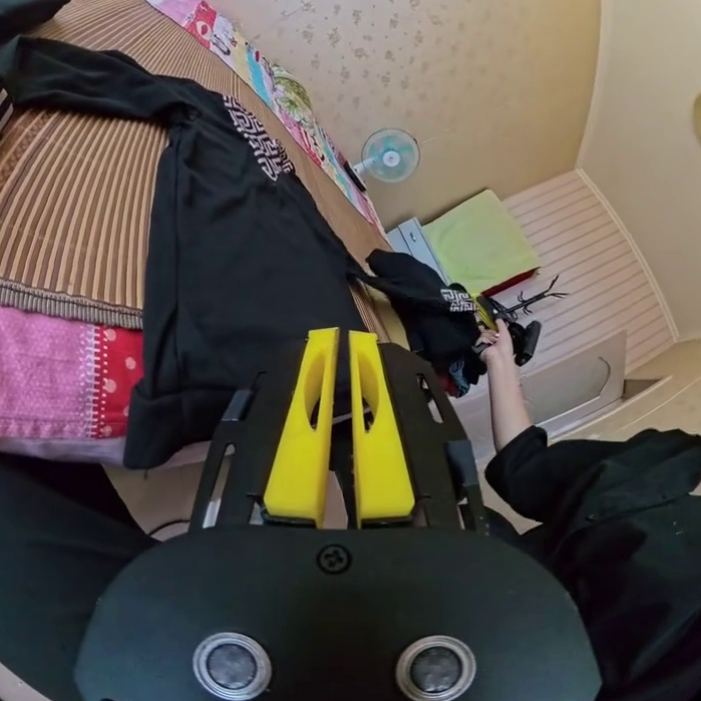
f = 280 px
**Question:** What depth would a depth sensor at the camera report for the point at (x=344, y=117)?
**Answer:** approximately 1.5 m

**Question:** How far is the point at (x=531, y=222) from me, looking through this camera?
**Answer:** approximately 2.6 m

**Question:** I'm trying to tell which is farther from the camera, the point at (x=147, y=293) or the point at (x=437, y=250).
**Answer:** the point at (x=437, y=250)

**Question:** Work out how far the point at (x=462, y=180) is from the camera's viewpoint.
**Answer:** approximately 2.4 m

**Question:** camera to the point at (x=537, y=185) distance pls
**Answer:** approximately 2.6 m

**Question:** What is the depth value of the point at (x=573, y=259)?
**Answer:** approximately 2.4 m

